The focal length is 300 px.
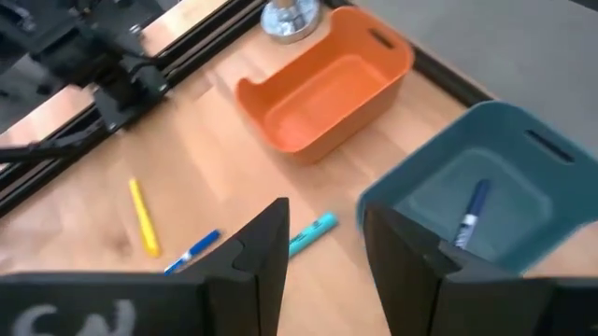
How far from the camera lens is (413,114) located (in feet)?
1.35

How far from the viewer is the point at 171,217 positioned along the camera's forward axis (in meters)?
0.44

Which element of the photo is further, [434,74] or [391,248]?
[434,74]

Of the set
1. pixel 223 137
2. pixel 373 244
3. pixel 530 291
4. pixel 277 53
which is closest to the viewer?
pixel 530 291

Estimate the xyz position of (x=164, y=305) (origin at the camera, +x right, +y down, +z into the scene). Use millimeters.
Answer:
(-15, 16, 34)

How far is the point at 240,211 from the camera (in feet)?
1.37

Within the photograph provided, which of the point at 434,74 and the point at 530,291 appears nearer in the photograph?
the point at 530,291

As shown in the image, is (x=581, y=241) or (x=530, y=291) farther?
(x=581, y=241)

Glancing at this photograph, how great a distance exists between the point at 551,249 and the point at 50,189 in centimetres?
70.8

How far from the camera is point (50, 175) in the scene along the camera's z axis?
1.724 ft

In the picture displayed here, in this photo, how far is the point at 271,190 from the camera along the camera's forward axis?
0.42 meters

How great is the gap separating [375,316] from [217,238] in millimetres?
220

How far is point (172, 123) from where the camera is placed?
0.51 metres

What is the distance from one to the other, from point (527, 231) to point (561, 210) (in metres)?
0.04

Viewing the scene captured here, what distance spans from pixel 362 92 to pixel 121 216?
1.345 ft

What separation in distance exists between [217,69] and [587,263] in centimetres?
56.2

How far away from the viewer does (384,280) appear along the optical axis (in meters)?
0.09

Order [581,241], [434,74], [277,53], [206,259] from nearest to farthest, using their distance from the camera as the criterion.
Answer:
[206,259] < [581,241] < [434,74] < [277,53]

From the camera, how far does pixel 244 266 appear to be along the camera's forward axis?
6.0cm

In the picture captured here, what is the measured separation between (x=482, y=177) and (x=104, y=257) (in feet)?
1.72

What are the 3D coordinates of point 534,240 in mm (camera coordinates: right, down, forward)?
(247, 76, 311)

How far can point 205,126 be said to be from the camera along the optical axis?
490 millimetres

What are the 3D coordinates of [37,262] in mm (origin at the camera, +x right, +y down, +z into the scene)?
(-406, 150, 469)
